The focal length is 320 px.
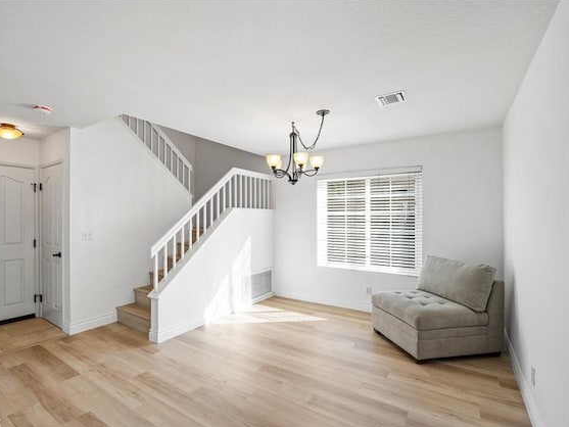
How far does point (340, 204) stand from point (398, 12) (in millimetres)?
3396

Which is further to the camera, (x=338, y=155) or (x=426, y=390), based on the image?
(x=338, y=155)

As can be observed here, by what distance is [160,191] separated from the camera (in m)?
4.71

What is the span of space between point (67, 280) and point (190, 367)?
1.94 m

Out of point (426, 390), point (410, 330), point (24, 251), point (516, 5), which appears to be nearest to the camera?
point (516, 5)

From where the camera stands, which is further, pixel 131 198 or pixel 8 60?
pixel 131 198

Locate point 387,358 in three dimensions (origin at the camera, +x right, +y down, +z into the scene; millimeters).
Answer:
(1002, 1413, 3163)

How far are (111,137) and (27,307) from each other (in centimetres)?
258

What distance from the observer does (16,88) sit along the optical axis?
2472mm

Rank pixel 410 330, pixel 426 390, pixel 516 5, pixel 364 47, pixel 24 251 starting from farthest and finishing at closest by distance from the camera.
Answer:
1. pixel 24 251
2. pixel 410 330
3. pixel 426 390
4. pixel 364 47
5. pixel 516 5

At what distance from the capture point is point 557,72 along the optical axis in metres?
1.76

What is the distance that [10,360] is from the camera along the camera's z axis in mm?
2927

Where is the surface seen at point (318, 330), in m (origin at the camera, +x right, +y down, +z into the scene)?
(0.40, 1.42, 3.89)

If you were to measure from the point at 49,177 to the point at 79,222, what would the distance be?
884 millimetres

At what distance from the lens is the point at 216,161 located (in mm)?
6346

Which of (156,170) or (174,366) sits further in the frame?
(156,170)

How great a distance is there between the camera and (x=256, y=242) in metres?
5.09

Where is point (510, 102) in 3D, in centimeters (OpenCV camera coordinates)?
(206, -101, 303)

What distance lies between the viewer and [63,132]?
369 centimetres

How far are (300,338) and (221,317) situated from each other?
125cm

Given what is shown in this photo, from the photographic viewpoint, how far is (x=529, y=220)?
7.91 ft

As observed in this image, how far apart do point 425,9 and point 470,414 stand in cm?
257

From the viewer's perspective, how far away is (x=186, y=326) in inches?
148
